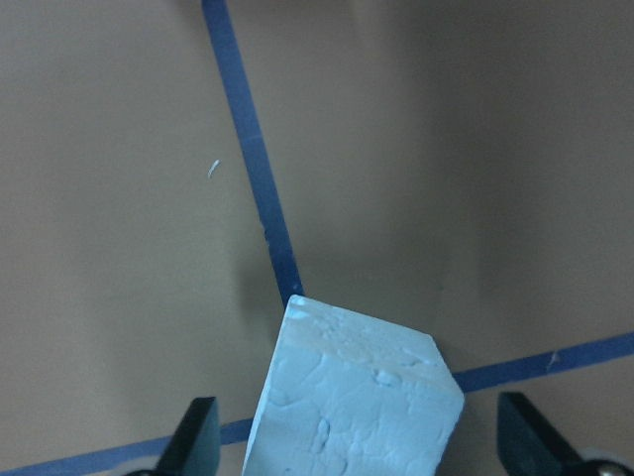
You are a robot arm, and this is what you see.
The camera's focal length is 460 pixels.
Measured from the camera, the point at (x=558, y=34) is 176 mm away.
The camera depth at the point at (x=47, y=59) is 185 mm.
As far as I can tell, the point at (x=571, y=341) is 191 mm from the camera.
The point at (x=571, y=341) lies at a distance from the point at (x=386, y=445) of about 103 mm.
The picture puts the point at (x=92, y=165) at a depth of 190 mm.
